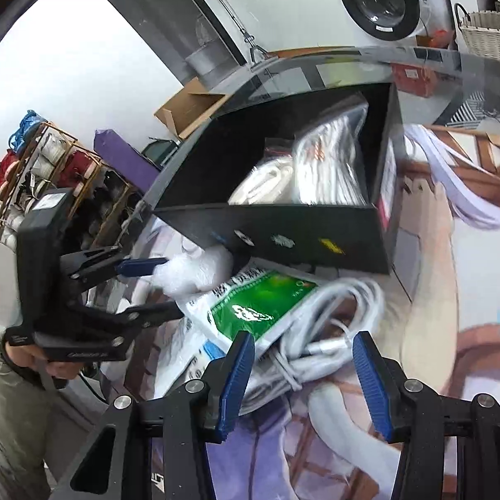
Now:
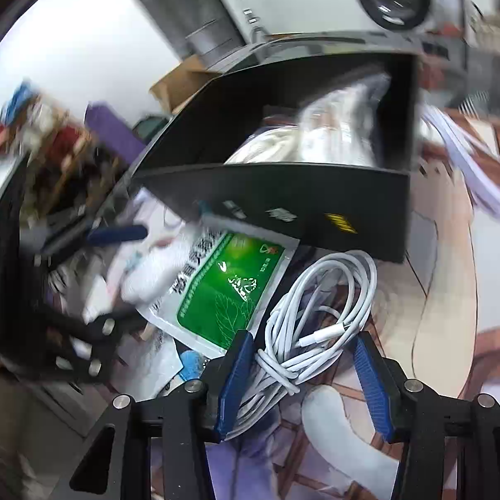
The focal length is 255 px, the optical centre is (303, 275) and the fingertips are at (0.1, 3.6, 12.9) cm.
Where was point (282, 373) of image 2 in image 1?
[289, 372]
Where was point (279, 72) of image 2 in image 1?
[274, 108]
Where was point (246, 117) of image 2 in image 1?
[249, 148]
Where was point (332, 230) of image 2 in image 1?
[325, 252]
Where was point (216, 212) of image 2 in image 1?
[227, 240]
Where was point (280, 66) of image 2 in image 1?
[273, 104]
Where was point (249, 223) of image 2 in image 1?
[256, 248]
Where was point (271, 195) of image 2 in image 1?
[273, 227]
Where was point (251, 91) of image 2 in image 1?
[251, 126]
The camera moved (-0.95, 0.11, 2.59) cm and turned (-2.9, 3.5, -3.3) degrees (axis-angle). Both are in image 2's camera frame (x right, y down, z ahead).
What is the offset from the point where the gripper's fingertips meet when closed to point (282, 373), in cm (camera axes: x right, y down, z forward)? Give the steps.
Same point in image 1: (289, 372)
Lens distortion: small
With the camera's turn undone = (289, 372) rotated by (2.9, -3.5, 3.3) degrees = (269, 357)
Parallax in y = 357 - 373 = -16 px
Pixels from centre = 357 - 275 = 82 px
Depth = (focal length * move down - pixels from centre * move ahead) / parallax = (255 * 0.11 - 82 * 2.59) / (-16) = (28.05 - 212.38) / (-16) = -184.33 / (-16) = 11.5 cm
Right of the camera: about -1.0 cm
Down from the camera: about 4.7 cm
Offset = (right, down, depth) - fingertips = (-1.0, 4.7, 11.5) - (0.1, 3.6, 12.9) = (-1.1, 1.1, -1.4) cm
If I closed now, would that point be between the fingertips? yes
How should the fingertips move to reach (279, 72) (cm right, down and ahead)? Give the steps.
Same point in image 1: (274, 108)
Lens distortion: too large to triangulate
Estimated depth: about 15.2 cm
Right of the camera: about -1.9 cm
Down from the camera: about -15.8 cm
Offset = (right, down, depth) - fingertips = (-1.9, -15.8, 15.2) - (0.1, 3.6, 12.9) = (-2.0, -19.4, 2.3) cm
If I closed now, would that point be between the fingertips? no
